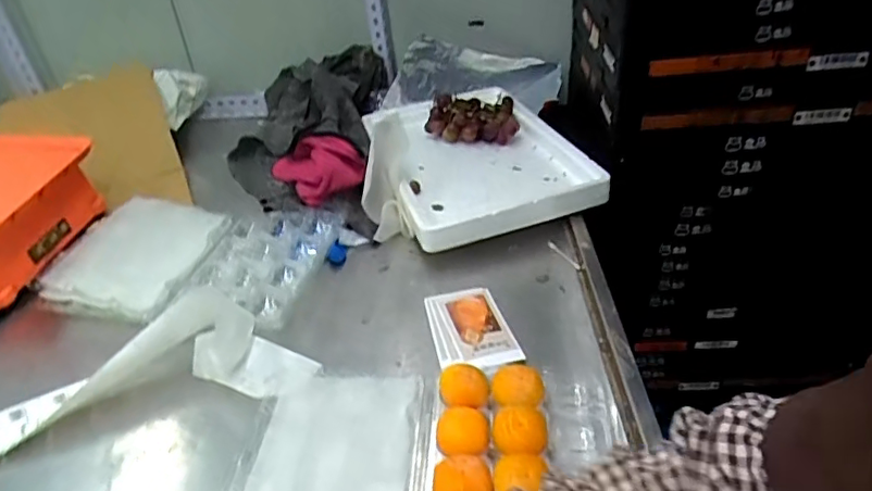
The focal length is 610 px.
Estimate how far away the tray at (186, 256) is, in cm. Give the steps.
Endpoints: (36, 287), (340, 221)
Actual size ≈ 41.8 cm
Size in pixels = √((340 − 36)² + (287 − 221)²) = 311 px
Distance from the camera = focal length × actual size / size in pixels = 610 × 41.8 / 311 = 82.0 cm
